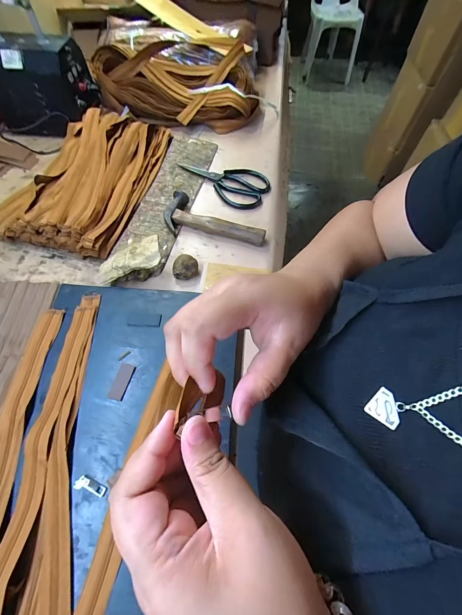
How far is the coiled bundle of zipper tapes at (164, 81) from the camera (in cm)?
68.7
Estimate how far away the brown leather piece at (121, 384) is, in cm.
39.1
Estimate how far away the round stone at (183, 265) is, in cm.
48.9
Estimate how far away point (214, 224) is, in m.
0.53
